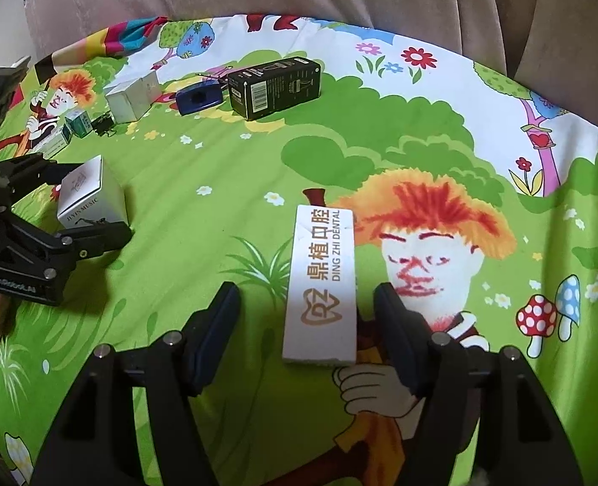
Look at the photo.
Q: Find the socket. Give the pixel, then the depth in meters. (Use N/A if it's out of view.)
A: N/A
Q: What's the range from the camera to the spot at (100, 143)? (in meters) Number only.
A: 0.221
